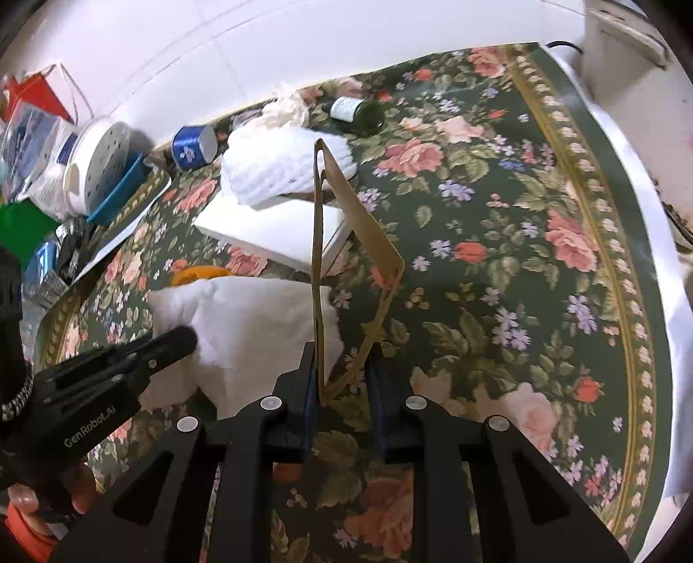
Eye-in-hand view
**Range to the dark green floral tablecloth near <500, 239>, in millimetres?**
164 millimetres from the camera.

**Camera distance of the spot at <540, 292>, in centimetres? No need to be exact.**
Around 14 centimetres.

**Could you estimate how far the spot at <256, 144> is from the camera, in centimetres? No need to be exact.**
Around 19 centimetres.

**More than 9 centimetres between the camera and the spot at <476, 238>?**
yes

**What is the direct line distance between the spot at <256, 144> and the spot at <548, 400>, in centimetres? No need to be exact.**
Roughly 27 centimetres in a straight line.

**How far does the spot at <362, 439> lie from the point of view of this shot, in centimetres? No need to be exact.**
I'd say 13 centimetres.

